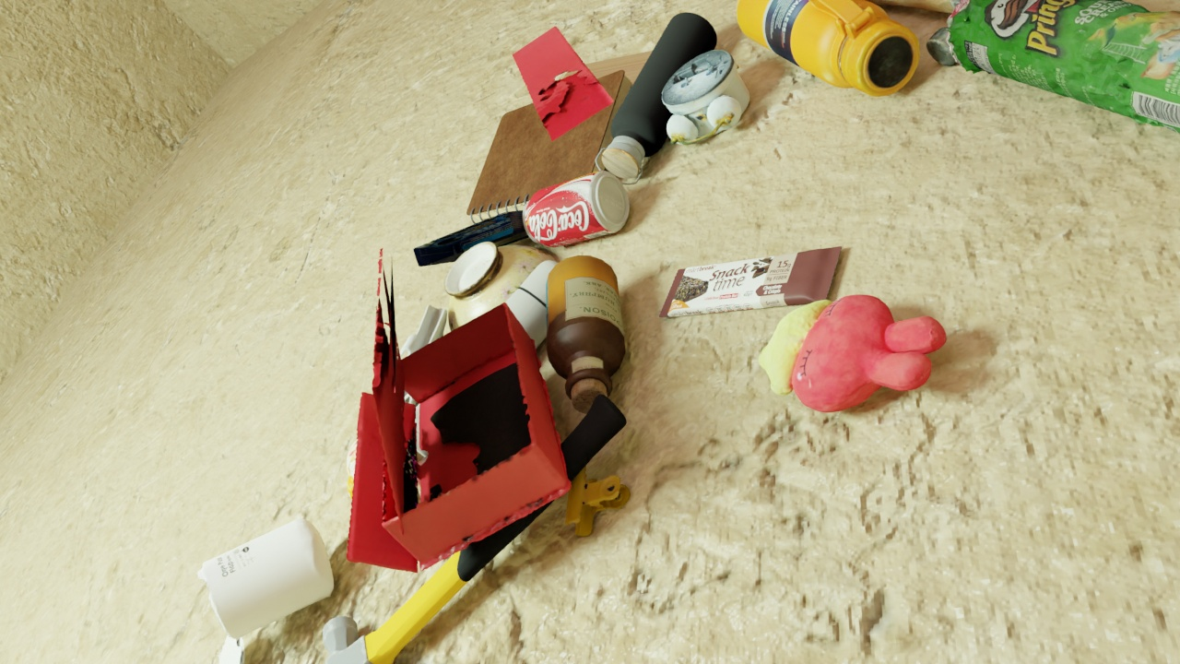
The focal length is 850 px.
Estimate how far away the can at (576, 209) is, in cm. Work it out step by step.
Edge pixels: (523, 225), (628, 196)
Real size: about 11.4 cm
Apparent size = sqrt((628 - 523)^2 + (225 - 196)^2) = 109 px
Depth = focal length * real size / apparent size = 850 * 11.4 / 109 = 88.9 cm
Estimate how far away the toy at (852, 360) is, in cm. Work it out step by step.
Edge pixels: (768, 378), (942, 326)
Real size: about 12.2 cm
Apparent size = sqrt((942 - 768)^2 + (378 - 326)^2) = 182 px
Depth = focal length * real size / apparent size = 850 * 12.2 / 182 = 57.0 cm
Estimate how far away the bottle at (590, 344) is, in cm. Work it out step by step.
Edge pixels: (569, 257), (586, 412)
Real size: about 13.6 cm
Apparent size = sqrt((586 - 569)^2 + (412 - 257)^2) = 156 px
Depth = focal length * real size / apparent size = 850 * 13.6 / 156 = 74.1 cm
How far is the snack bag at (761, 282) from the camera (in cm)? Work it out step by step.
Edge pixels: (666, 297), (834, 273)
Real size: about 14.1 cm
Apparent size = sqrt((834 - 666)^2 + (297 - 273)^2) = 170 px
Depth = focal length * real size / apparent size = 850 * 14.1 / 170 = 70.5 cm
